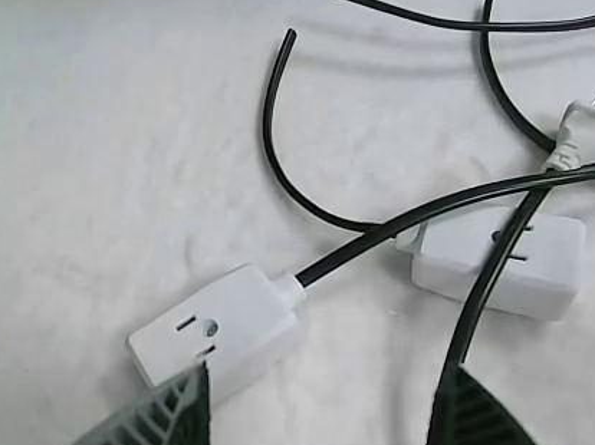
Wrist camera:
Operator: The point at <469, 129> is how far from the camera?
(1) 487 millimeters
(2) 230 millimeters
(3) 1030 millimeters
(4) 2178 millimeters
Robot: 2
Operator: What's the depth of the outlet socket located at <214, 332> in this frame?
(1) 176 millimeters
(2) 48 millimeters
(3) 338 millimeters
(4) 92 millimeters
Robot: 1
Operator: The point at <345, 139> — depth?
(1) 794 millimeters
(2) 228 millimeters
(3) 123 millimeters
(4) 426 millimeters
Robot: 2
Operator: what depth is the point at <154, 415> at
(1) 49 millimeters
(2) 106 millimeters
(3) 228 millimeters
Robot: 2
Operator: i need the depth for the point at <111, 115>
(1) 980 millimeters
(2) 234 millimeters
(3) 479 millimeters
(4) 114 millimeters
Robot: 2
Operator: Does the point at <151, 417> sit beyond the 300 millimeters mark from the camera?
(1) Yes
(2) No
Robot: 2
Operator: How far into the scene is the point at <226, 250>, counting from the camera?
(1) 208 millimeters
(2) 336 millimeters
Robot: 1
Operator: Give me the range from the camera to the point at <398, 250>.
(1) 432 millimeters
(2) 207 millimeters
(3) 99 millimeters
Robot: 2
